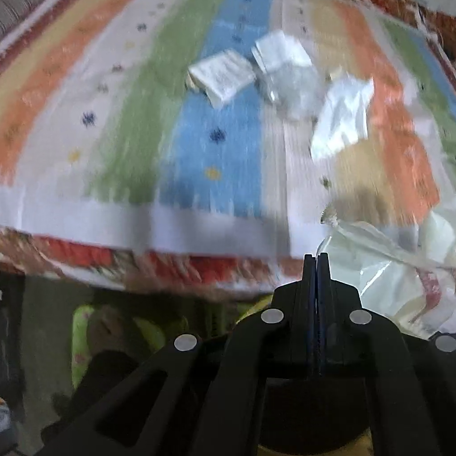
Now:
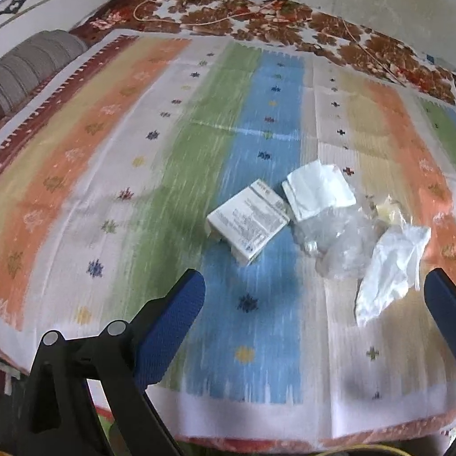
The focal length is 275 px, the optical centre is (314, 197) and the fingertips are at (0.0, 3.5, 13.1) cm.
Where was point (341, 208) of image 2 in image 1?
[299, 66]
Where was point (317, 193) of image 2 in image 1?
[279, 52]
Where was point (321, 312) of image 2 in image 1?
[280, 144]
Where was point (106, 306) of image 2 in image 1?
[95, 145]
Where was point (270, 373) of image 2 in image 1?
[234, 188]
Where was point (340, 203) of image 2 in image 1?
[298, 61]
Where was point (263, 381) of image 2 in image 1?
[228, 194]
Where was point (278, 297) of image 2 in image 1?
[243, 132]
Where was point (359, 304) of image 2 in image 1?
[313, 141]
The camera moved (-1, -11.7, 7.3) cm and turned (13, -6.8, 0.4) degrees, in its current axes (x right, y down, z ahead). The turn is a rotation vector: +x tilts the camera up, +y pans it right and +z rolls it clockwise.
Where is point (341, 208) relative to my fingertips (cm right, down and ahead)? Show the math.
Same point in image 1: (299, 66)
Lens distortion: too large to triangulate
Estimated depth ≈ 32.8 cm
Right of the camera = (x − centre x) × depth ÷ focal length = (341 − 314) × 32.8 ÷ 275 = 3.2 cm
Down from the camera = (y − centre y) × depth ÷ focal length = (208 − 197) × 32.8 ÷ 275 = 1.3 cm
From the fingertips = (right, down, depth) − fingertips = (3.2, 1.3, 32.8) − (0.0, 3.5, 13.1) = (3.2, -2.2, 19.7) cm
Between the fingers? no
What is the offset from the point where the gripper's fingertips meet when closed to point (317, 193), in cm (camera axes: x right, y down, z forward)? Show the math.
Same point in image 1: (279, 52)
Lens distortion: too large to triangulate
Estimated depth ≈ 32.0 cm
Right of the camera = (x − centre x) × depth ÷ focal length = (317 − 314) × 32.0 ÷ 275 = 0.3 cm
Down from the camera = (y − centre y) × depth ÷ focal length = (193 − 197) × 32.0 ÷ 275 = -0.5 cm
From the fingertips = (right, down, depth) − fingertips = (0.3, -0.5, 32.0) − (0.0, 3.5, 13.1) = (0.3, -4.0, 18.9) cm
Between the fingers? no
